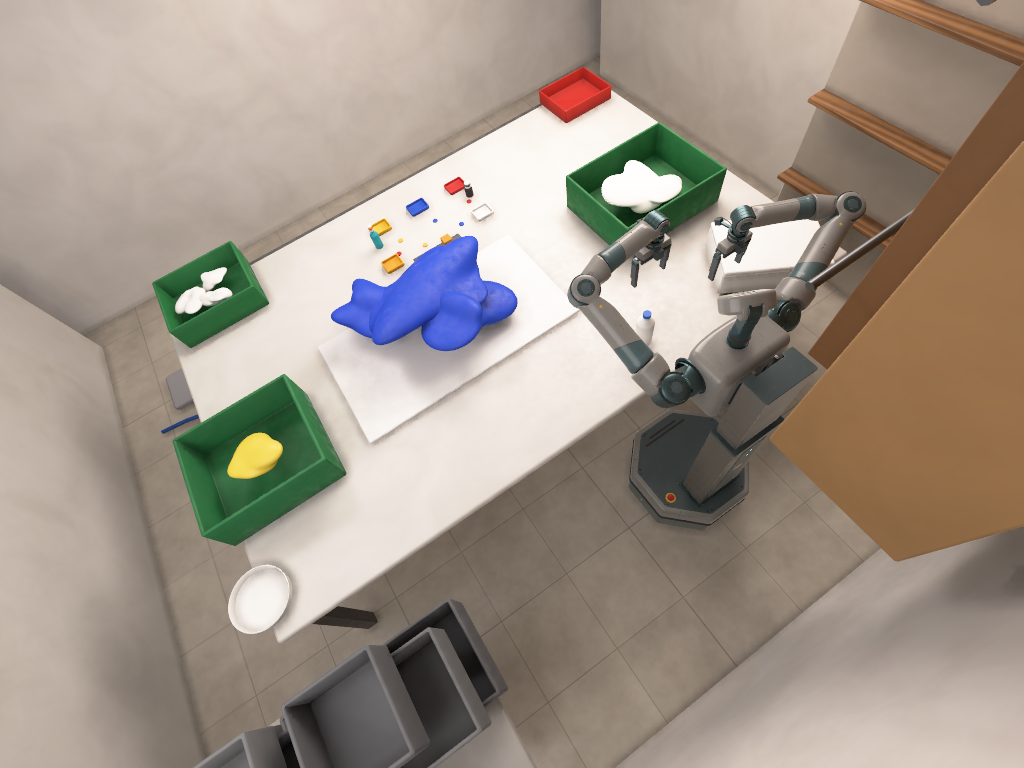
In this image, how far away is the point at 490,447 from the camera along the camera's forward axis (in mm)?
2074

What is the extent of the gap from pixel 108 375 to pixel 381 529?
2.905 meters

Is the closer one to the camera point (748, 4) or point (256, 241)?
point (748, 4)

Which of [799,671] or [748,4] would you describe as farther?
[748,4]

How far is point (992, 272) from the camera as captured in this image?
709 mm

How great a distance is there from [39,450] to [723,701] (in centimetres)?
340.9

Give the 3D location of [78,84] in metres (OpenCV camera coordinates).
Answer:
(-2.415, -1.668, 2.783)

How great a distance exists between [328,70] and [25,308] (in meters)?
2.476

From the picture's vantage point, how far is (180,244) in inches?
145.91

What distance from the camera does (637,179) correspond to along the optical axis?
2.469m

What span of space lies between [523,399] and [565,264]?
0.761 meters

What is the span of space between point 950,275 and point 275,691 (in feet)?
9.905

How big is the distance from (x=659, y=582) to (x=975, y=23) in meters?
2.600

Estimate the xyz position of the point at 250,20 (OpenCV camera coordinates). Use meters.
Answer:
(-1.569, -2.181, 2.998)

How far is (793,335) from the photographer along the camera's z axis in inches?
117.52

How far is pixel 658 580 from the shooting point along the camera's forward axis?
246.6 cm

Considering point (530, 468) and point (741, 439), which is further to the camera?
point (530, 468)

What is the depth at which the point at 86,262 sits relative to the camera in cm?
344.5

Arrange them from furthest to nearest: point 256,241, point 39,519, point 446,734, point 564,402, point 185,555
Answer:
point 256,241 > point 185,555 > point 39,519 > point 564,402 > point 446,734

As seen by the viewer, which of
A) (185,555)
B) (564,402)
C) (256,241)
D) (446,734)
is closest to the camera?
(446,734)

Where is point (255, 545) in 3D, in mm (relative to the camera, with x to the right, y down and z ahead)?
(-1034, 651, 2014)

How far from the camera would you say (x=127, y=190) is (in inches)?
128.91

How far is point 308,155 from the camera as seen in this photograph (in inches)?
147.91
